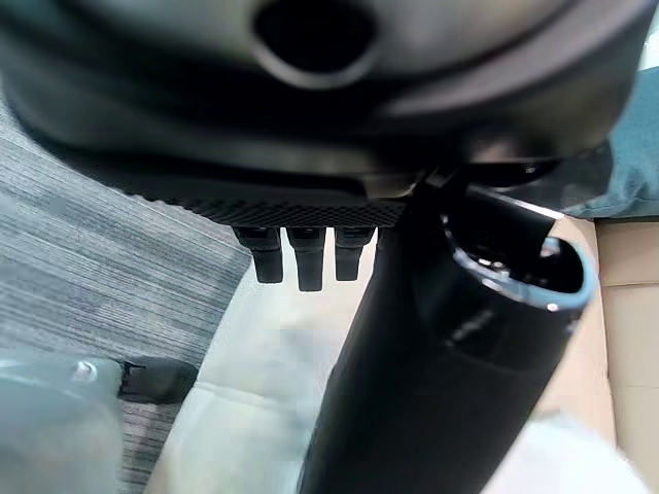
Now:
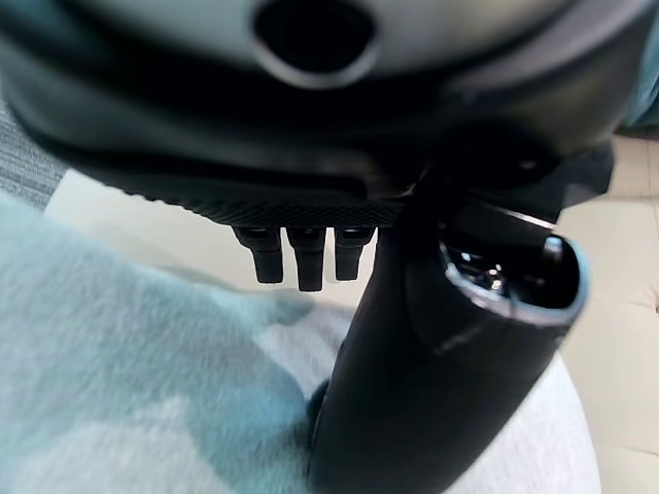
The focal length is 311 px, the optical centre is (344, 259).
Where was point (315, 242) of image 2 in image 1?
on the gripper
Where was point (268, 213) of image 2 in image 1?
on the gripper
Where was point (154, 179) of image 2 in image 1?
on the gripper
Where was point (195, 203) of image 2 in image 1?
on the gripper
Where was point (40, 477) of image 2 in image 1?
out of view
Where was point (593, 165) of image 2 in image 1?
on the gripper
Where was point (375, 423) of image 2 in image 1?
on the gripper
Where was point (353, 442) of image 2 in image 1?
on the gripper
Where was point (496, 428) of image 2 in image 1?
on the gripper
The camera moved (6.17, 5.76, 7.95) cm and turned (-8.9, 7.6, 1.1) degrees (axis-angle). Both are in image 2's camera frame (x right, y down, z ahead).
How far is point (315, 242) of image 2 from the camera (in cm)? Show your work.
In image 1: it moves with the camera, so can't triangulate
Depth ~ 12.1 cm
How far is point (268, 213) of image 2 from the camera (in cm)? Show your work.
In image 1: it moves with the camera, so can't triangulate
Depth ~ 7.6 cm
